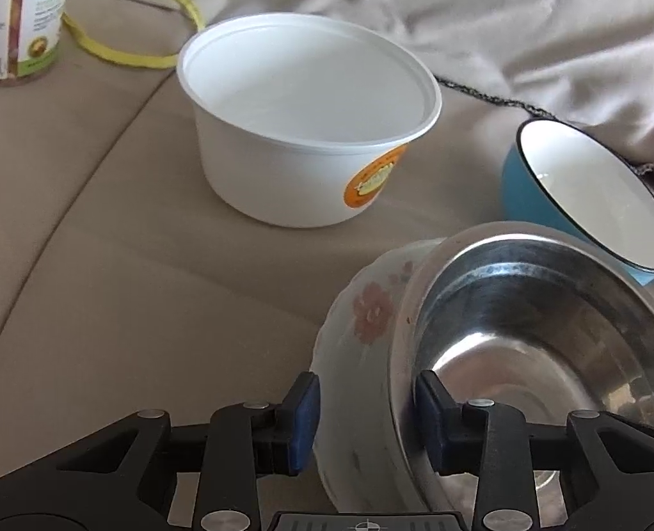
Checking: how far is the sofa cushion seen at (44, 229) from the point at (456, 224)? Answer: It's about 255 mm.
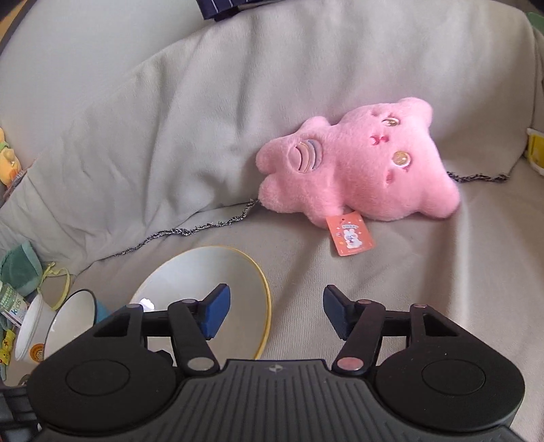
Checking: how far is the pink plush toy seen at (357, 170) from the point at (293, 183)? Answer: It's about 72 mm.
